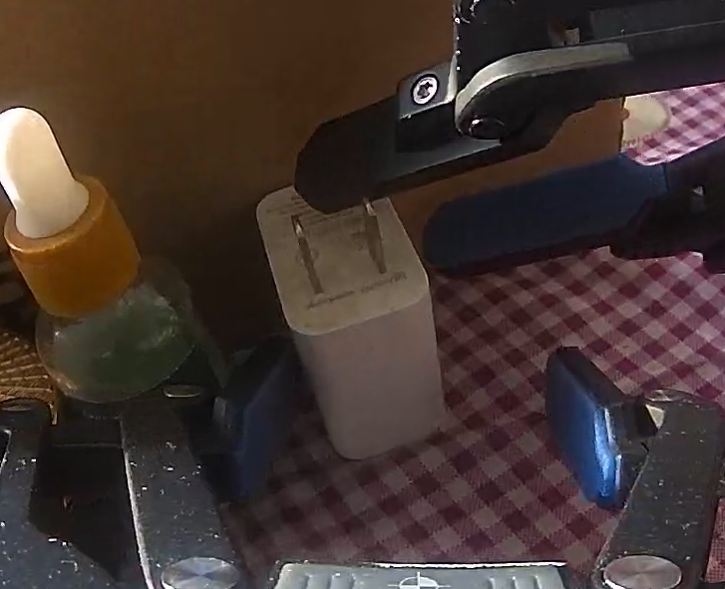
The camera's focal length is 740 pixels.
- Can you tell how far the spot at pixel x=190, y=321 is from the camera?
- 12.8 cm or so.
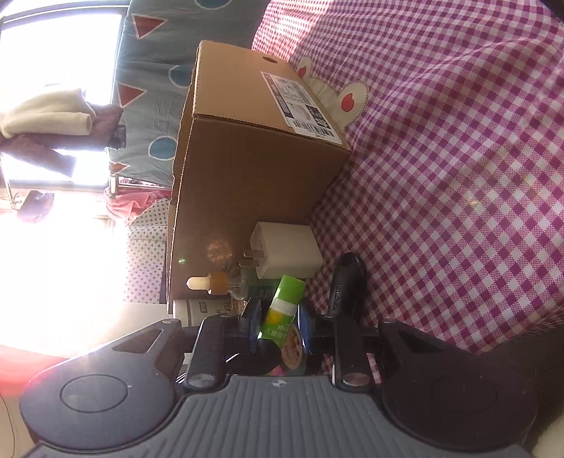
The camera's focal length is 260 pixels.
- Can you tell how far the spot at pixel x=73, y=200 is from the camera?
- 175.1 cm or so.
